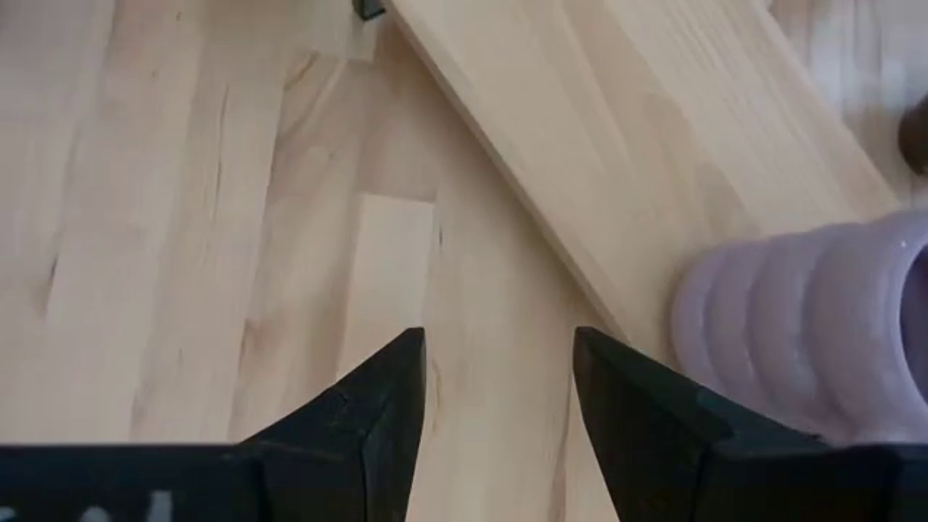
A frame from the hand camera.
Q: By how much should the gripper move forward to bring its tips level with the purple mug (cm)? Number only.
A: 5.2
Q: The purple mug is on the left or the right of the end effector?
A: right
